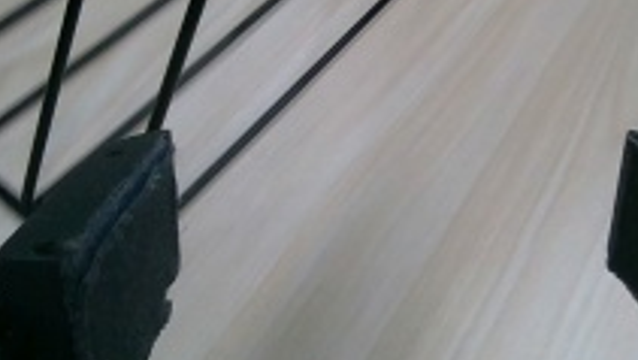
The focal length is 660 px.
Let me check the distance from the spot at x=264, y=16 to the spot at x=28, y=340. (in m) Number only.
0.201
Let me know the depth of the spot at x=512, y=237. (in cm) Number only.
22.1
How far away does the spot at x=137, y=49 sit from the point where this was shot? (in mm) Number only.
237
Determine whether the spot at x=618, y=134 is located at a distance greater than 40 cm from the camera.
no
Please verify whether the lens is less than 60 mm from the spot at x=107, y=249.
no
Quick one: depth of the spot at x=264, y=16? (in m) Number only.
0.253
